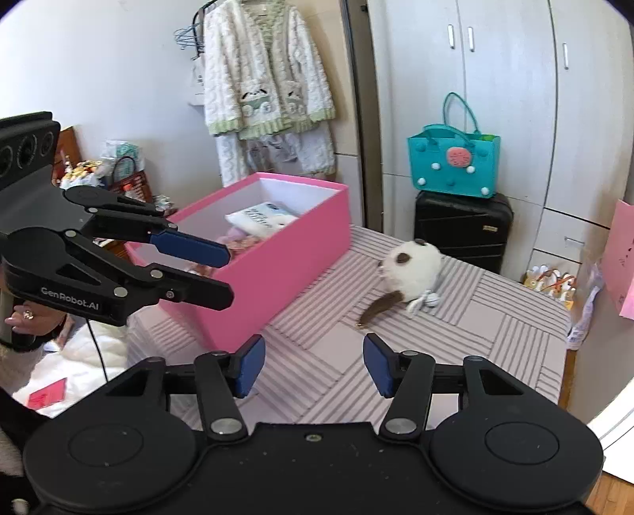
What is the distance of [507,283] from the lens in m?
0.358

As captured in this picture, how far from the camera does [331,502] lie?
3.9cm

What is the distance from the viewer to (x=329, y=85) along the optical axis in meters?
1.123

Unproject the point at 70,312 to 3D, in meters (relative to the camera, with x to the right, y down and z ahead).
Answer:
(-0.116, 0.018, 0.105)

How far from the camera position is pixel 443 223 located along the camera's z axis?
2.923ft

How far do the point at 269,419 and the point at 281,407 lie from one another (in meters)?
0.017

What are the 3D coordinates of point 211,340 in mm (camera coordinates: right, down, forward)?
(-108, 70, 296)

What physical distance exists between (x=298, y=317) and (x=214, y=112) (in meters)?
0.878

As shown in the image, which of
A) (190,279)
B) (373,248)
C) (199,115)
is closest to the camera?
(190,279)

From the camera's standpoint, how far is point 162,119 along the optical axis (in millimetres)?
1218

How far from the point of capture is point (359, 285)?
0.395 m

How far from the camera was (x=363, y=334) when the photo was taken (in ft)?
1.070

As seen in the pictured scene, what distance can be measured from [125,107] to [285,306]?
54.42 inches

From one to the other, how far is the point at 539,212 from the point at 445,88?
562 millimetres

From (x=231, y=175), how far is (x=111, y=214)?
1.002 m

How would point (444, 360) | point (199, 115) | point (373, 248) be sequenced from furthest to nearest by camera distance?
point (199, 115), point (373, 248), point (444, 360)

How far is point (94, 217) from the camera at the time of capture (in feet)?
0.493

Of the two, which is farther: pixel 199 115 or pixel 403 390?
pixel 199 115

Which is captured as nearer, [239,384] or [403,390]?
[403,390]

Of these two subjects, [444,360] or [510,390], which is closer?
[510,390]

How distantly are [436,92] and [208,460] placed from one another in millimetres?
1128

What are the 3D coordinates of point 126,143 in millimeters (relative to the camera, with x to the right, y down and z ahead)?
(-873, -614, 1080)

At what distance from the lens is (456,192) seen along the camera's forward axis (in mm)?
853
